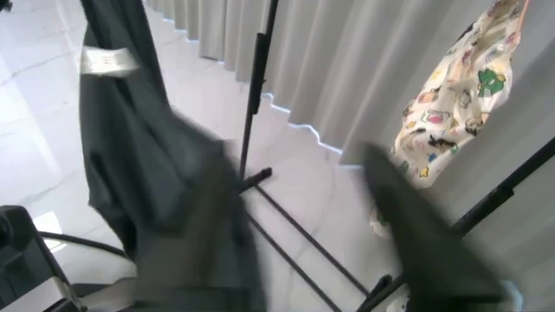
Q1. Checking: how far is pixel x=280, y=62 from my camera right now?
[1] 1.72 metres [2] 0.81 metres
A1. 1

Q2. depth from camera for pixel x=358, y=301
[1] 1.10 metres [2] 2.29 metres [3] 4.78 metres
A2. 1

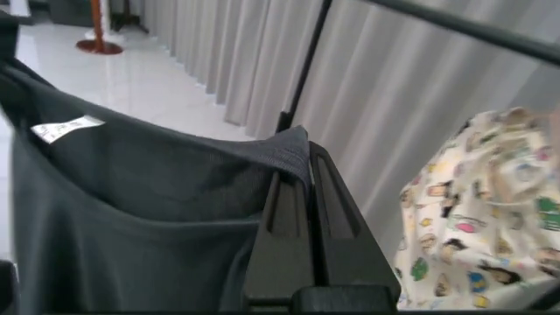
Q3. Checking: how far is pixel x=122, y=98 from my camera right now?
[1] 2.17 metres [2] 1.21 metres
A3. 1

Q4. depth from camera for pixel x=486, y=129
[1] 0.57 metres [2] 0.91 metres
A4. 1

